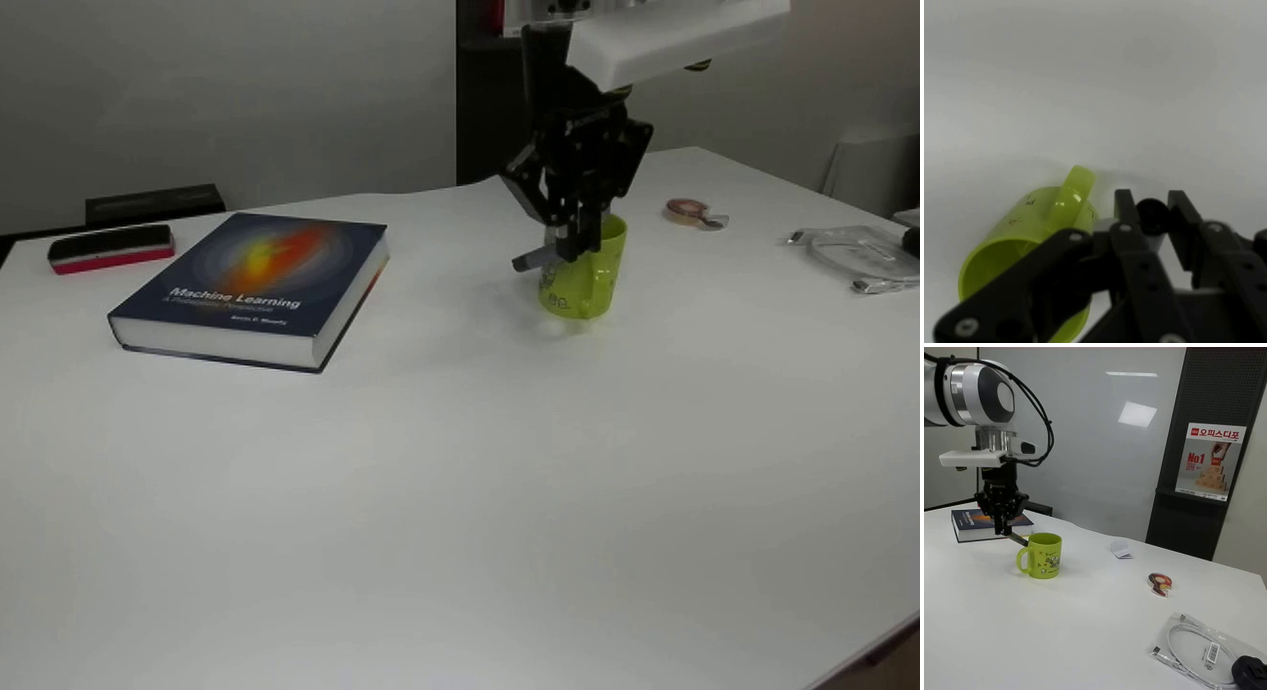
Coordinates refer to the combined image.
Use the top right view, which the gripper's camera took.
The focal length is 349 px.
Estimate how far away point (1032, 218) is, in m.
0.227
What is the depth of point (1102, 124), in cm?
27.5
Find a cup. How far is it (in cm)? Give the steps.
Location: (1039, 214)
Edge pixels: (960, 272), (1087, 197)
Span in pixels = √((1087 - 960)² + (272 - 197)²) = 147 px
True span ≈ 9.2 cm
Depth = focal length · true span / span in pixels = 349 · 9.2 / 147 = 21.8 cm
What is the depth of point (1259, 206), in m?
0.277
